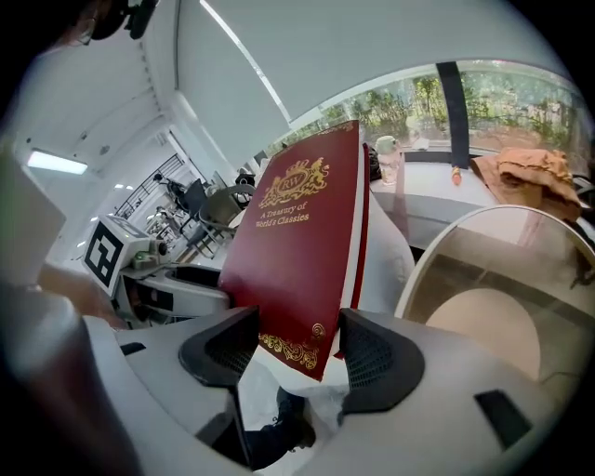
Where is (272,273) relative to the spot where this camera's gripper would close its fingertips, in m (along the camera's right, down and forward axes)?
(-0.013, -0.026, 0.001)

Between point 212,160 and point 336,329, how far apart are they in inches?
105.88

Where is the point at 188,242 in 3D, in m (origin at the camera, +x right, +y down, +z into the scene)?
(-1.464, 0.030, 1.603)

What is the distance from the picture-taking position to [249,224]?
5.43 inches

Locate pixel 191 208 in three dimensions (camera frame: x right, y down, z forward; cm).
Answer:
(-151.0, -44.1, 168.8)

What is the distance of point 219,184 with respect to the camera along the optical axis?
8.012 ft

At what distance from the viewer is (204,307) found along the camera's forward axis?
112mm

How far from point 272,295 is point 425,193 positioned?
0.561 metres

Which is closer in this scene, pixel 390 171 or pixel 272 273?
pixel 272 273

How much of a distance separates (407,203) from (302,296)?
21.79 inches

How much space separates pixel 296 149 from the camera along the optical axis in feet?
0.472

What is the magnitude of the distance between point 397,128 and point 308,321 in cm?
123.2

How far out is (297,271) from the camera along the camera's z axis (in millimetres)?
99

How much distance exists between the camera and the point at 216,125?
135.2 centimetres

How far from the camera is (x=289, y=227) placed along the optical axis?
113mm

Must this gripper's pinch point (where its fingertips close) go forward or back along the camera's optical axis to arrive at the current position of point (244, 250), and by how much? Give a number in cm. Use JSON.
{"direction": "forward", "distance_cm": 2.4}

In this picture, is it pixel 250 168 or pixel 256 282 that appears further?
pixel 250 168

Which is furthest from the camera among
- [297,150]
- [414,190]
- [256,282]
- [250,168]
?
[250,168]

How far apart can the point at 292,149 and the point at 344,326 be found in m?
0.177

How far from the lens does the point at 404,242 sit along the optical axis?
0.307 m

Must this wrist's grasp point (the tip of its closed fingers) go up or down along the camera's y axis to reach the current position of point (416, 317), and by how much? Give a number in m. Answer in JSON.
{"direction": "down", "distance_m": 0.071}

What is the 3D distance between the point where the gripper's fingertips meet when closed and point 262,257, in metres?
0.046

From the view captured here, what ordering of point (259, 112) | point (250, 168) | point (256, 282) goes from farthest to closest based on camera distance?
point (250, 168)
point (259, 112)
point (256, 282)

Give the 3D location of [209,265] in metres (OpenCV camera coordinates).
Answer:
(-1.280, 0.370, 1.832)

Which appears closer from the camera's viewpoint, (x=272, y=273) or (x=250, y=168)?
(x=272, y=273)

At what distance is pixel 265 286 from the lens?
10.7 centimetres

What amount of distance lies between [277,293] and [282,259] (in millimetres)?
25
